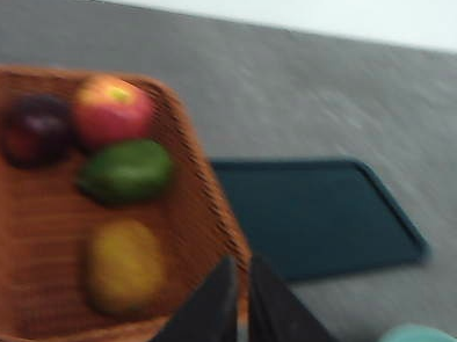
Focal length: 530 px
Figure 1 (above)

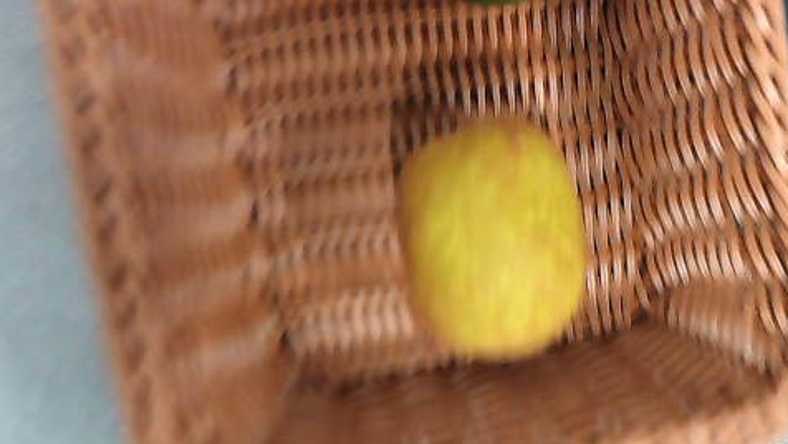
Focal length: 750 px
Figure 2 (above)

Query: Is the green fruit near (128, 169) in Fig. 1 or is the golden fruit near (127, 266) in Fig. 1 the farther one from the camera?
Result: The green fruit.
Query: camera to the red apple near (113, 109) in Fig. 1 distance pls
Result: 46.7 cm.
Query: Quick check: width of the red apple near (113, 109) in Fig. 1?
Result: 7.2 cm.
